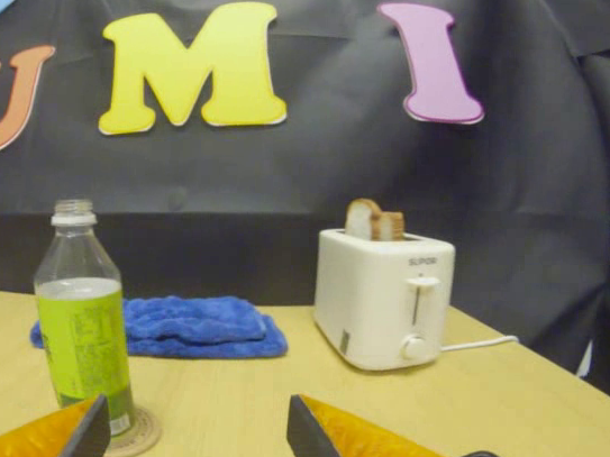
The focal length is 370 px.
1. Of the coaster @ (x=134, y=435) and the surface at (x=116, y=164), which is a longer way from the camera?
The surface at (x=116, y=164).
2. So how far away from us is the surface at (x=220, y=125) in this picture? A rough figure will do.
Around 24in.
3. How far away from the viewer does the surface at (x=127, y=61) sit? A rough figure will do.
Around 24in.
4. For this image, is the surface at (x=264, y=413) less than 30in away from the camera?
Yes.
5. Estimate how far from the lens the surface at (x=115, y=451) is. A rough figure will do.
Around 8in.
6. For the log: distance between the surface at (x=264, y=413) and the coaster @ (x=134, y=435)? A rough figure will do.
Around 5in.
7. What distance separates the surface at (x=354, y=48) from the camera? A rough figure will do.
Around 24in.
